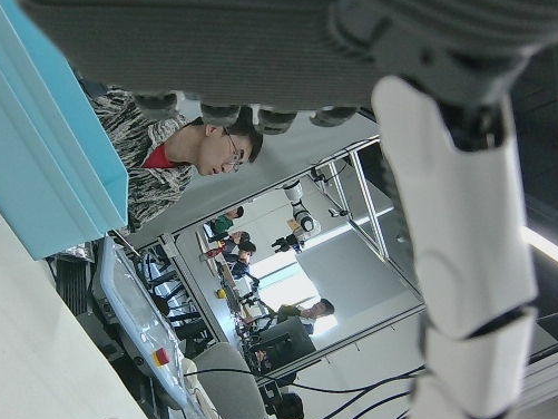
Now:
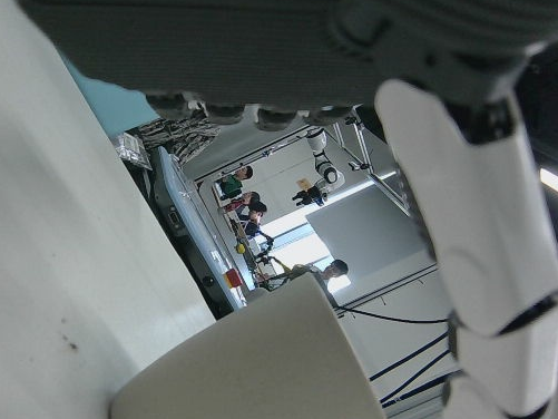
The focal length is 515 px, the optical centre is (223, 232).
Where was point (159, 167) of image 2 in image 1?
[99, 261]
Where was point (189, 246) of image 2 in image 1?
[121, 331]
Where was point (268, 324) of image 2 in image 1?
out of view
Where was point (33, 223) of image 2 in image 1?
out of view
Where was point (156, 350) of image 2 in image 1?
out of view
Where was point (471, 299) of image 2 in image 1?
on the gripper
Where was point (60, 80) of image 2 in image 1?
out of view
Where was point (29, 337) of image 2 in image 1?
out of view
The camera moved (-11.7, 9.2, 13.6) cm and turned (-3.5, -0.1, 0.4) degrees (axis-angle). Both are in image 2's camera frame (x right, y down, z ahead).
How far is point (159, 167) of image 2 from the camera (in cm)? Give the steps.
Match in image 1: (99, 261)
Lens distortion: small
With the camera's turn undone = (99, 261) rotated by (3.5, 0.1, -0.4) degrees = (100, 230)
Shift in y = 230 - 167 = 63 px
Pixels from centre = 230 - 232 = -2 px
Depth = (focal length * move down - pixels from centre * move ahead) / shift = (515 * 9.2 - (-2) * 13.6) / 63 = (4738 - (-27.2)) / 63 = 4765.2 / 63 = 75.6 cm
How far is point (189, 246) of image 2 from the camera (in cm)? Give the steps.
Match in image 1: (121, 331)
Lens distortion: small
With the camera's turn undone = (121, 331) rotated by (3.5, 0.1, -0.4) degrees = (124, 299)
Shift in x = 124 - 189 = -65 px
Pixels from centre = 124 - 223 = -99 px
Depth = (focal length * move right - pixels from centre * move ahead) / shift = (515 * (-11.7) - (-99) * 13.6) / (-65) = (-6025.5 - (-1346.4)) / (-65) = -4679.1 / (-65) = 72.0 cm
